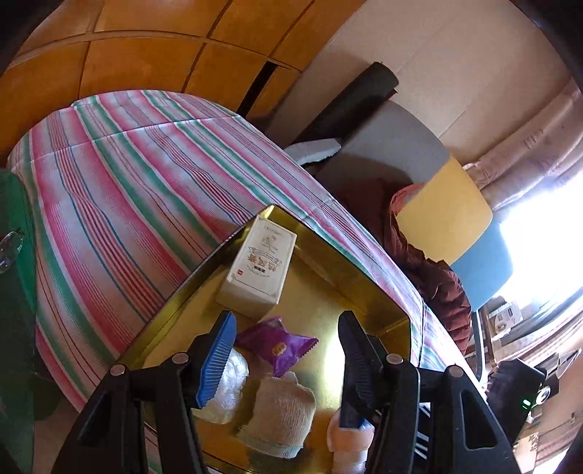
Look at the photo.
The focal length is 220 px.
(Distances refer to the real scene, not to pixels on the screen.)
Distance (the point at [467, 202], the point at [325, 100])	91.1 cm
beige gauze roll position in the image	[281, 416]
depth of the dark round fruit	dark round fruit not found
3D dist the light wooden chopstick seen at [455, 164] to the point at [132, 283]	not in view
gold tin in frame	yes
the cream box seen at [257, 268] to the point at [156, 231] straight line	12.9 cm
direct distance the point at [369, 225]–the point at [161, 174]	63.0 cm
